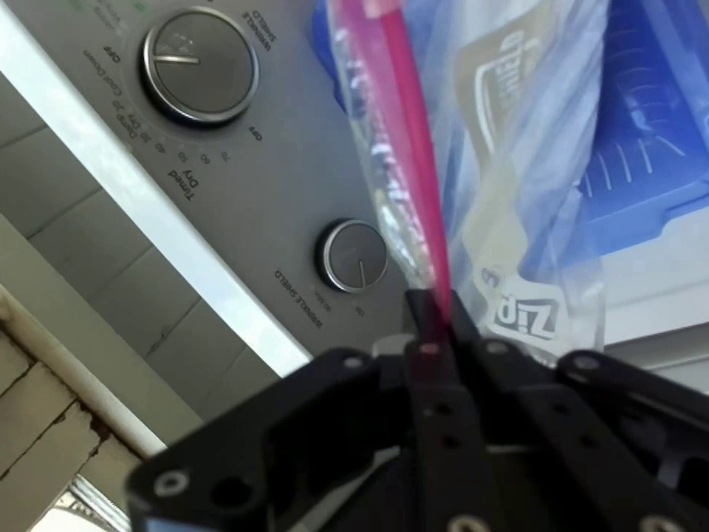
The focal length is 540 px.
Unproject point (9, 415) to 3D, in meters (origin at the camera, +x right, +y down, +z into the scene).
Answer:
(-0.290, 0.126, 0.444)

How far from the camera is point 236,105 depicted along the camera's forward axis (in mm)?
321

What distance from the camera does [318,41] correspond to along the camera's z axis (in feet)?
1.180

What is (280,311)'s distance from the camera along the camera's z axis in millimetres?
358

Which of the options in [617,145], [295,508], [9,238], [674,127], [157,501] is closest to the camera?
[157,501]

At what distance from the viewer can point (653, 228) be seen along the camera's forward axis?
1.148 feet

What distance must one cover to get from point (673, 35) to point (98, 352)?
479 mm

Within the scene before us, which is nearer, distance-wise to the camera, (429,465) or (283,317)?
(429,465)

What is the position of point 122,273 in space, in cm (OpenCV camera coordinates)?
(-25.1, 0.8, 57.6)

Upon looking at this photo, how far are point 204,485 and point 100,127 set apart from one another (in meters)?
0.278

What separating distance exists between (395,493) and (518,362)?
50 mm

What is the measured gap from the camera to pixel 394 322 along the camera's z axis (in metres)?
0.397

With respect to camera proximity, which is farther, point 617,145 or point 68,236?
point 68,236

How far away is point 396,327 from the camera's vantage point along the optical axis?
39.9 cm

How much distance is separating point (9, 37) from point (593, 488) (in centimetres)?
34.3

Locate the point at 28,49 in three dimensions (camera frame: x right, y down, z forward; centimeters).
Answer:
(-17.8, -11.8, 28.9)

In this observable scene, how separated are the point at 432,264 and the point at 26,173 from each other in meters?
0.516

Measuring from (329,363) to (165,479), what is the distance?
44 mm

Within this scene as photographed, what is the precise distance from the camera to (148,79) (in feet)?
0.981

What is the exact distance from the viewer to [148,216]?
33.8 cm

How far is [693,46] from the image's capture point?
290 mm

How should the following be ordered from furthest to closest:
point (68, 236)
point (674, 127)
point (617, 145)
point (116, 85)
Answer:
point (68, 236)
point (617, 145)
point (674, 127)
point (116, 85)

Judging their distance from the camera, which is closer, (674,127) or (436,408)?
(436,408)
